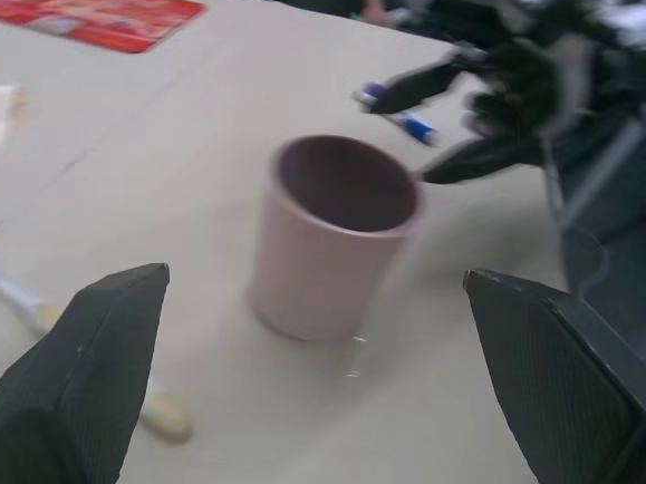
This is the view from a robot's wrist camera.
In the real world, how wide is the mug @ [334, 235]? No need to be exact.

roughly 3 inches

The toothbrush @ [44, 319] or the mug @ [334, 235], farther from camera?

It would be the toothbrush.

